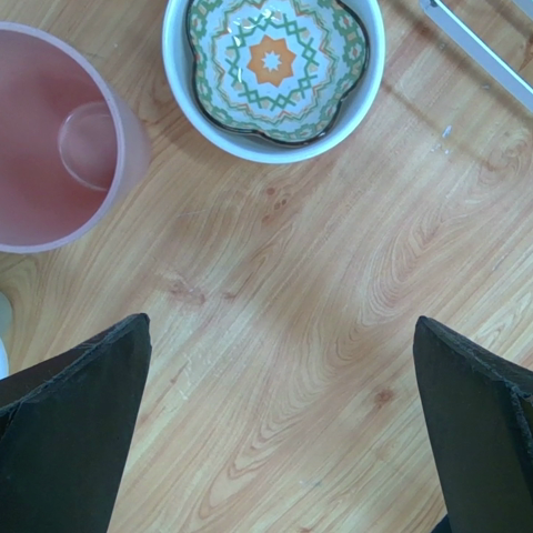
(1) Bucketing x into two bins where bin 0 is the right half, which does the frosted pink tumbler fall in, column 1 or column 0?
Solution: column 1
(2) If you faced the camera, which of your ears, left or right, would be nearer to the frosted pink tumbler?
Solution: right
